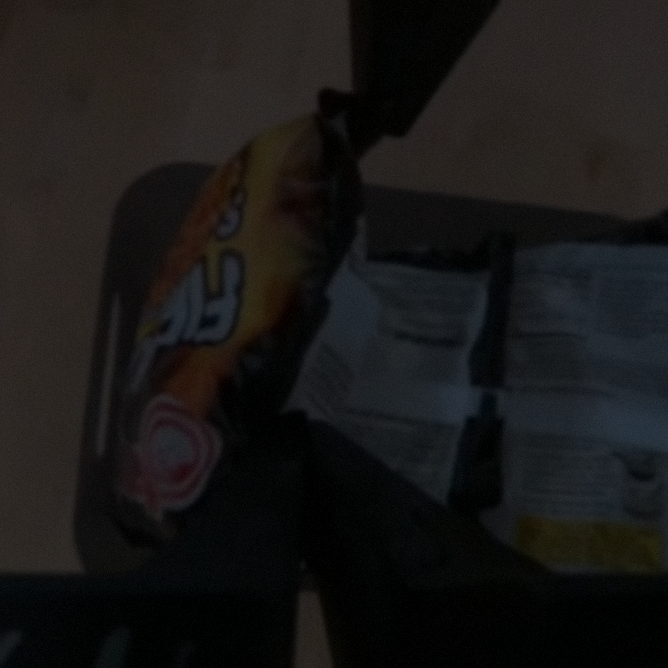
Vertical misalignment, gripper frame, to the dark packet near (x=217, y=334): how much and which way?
18 millimetres up.
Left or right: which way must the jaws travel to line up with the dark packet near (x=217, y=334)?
Left.
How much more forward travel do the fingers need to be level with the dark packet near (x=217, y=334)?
Around 10 millimetres.
